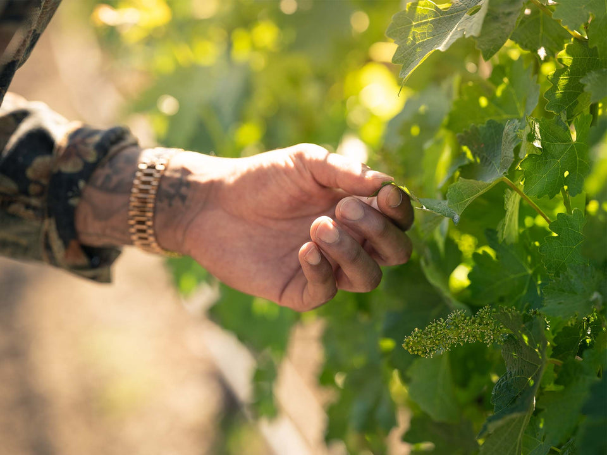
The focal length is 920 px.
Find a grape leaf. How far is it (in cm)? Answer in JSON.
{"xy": [482, 170], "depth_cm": 51.8}
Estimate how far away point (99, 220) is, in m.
0.706
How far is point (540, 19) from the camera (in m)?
0.513
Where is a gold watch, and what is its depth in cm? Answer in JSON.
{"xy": [147, 200], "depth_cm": 68.3}
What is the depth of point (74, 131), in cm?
71.6
